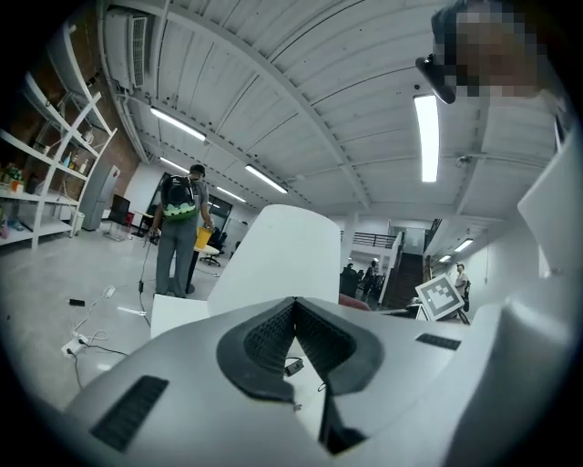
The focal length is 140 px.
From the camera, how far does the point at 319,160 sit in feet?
8.360

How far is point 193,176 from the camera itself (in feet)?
4.607

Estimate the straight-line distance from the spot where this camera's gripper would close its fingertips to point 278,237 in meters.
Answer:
0.083

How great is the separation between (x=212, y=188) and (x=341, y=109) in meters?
4.935

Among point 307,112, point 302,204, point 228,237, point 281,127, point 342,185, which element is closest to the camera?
point 307,112

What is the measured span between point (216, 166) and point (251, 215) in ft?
7.692

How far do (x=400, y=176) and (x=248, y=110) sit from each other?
9.435 ft

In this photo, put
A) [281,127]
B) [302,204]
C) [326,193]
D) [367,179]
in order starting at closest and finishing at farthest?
1. [281,127]
2. [367,179]
3. [326,193]
4. [302,204]

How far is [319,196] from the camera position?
13.074ft

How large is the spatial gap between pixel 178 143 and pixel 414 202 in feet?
20.762

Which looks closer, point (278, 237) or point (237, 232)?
point (278, 237)

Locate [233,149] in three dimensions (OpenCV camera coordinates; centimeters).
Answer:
(-134.7, -190.4, 273.6)

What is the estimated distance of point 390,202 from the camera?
9.560ft

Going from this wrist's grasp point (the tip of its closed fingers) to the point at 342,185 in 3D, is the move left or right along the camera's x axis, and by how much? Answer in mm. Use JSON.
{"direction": "right", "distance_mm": 1193}

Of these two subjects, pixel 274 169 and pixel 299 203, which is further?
pixel 299 203

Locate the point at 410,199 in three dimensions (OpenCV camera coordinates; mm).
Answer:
(2622, -730, 2466)

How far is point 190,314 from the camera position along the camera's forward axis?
1.284 ft

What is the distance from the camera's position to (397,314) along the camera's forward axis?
182 mm

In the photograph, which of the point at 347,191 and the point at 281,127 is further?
the point at 347,191

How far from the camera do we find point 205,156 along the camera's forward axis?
334.3 cm

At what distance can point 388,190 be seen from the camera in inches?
100.15

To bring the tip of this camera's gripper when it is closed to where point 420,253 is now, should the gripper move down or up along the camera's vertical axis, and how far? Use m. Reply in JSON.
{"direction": "down", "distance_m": 0.863}

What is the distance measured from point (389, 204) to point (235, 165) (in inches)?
165.57

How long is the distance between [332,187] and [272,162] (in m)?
1.591

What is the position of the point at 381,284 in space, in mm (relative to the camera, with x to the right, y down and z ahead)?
(4103, 2411, 5497)

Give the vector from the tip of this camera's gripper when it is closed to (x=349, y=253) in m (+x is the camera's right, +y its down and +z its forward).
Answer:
(1.435, 0.481, 3.210)

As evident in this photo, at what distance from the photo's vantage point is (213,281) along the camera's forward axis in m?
2.656
